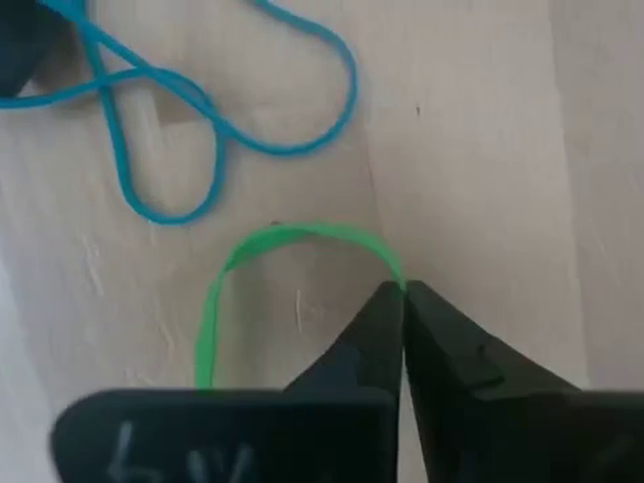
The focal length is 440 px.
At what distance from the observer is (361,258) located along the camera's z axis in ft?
0.344

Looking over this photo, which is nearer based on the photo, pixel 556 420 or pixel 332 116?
pixel 556 420

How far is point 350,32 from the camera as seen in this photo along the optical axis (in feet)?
0.321

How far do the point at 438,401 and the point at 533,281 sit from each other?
0.046 m

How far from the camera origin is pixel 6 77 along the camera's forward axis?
0.305 feet

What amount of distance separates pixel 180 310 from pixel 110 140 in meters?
0.043

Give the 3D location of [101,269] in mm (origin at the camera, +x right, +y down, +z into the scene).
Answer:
(-53, 7, 110)

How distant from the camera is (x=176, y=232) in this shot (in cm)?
10.7

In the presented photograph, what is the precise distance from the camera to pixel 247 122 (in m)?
0.102

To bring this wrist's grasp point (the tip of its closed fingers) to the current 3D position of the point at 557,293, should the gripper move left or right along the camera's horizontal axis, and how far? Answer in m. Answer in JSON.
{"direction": "right", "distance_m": 0.039}

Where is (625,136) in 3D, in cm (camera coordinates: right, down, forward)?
(7.1, -2.5, 9.6)

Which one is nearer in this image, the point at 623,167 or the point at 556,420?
the point at 556,420

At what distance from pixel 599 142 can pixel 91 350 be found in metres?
0.133

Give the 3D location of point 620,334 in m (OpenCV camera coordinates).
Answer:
(0.075, 0.023, 0.103)

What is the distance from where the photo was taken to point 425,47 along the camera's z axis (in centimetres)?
9.7

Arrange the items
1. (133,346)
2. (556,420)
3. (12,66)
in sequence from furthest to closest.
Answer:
(133,346) → (12,66) → (556,420)

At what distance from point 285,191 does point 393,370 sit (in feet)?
0.177

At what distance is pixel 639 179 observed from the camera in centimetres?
9.7

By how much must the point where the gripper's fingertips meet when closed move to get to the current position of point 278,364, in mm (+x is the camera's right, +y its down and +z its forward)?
(-30, 12, 2)

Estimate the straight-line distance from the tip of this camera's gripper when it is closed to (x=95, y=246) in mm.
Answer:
76

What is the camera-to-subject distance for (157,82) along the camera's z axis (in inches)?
4.03

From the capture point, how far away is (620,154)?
0.097 meters

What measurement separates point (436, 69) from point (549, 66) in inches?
1.02

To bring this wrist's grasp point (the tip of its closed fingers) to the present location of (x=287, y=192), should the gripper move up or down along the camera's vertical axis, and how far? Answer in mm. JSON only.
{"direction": "up", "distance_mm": 30}

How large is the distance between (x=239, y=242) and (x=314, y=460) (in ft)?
0.247

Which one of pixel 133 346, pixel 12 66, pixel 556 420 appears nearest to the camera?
pixel 556 420

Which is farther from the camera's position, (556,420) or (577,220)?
(577,220)
